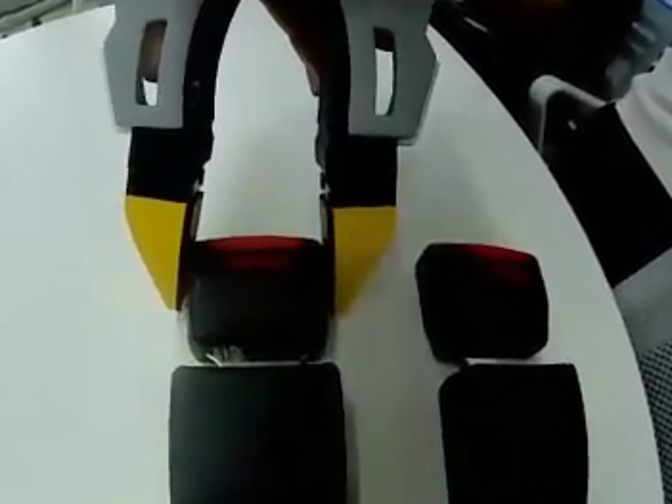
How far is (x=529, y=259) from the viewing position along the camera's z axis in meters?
0.155

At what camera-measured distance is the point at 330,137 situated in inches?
4.94

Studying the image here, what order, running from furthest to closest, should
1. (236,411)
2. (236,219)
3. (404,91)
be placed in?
(236,219), (404,91), (236,411)

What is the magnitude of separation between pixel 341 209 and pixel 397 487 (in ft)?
0.317

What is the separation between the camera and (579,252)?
21.9 cm

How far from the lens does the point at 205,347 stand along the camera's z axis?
0.427ft

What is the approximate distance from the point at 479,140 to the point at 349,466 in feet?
0.751

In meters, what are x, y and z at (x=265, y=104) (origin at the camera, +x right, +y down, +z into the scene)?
(-0.041, -0.098, 0.251)

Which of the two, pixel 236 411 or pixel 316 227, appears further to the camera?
pixel 316 227

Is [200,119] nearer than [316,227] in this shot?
Yes

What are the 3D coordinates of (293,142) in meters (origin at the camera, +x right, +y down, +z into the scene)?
(-0.022, -0.063, 0.228)

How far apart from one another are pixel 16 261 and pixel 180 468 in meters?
0.146

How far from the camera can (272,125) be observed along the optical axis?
236 mm

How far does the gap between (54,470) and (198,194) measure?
0.375ft

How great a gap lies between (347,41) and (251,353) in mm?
106

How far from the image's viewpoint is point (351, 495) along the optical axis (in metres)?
0.120

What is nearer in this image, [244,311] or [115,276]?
[244,311]

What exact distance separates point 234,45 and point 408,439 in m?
0.324

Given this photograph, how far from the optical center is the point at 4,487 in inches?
3.67

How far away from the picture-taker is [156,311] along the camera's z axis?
0.150 metres

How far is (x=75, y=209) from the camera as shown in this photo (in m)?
0.179

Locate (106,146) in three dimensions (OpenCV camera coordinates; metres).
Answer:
(-0.132, -0.070, 0.212)

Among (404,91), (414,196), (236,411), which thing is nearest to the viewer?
(236,411)
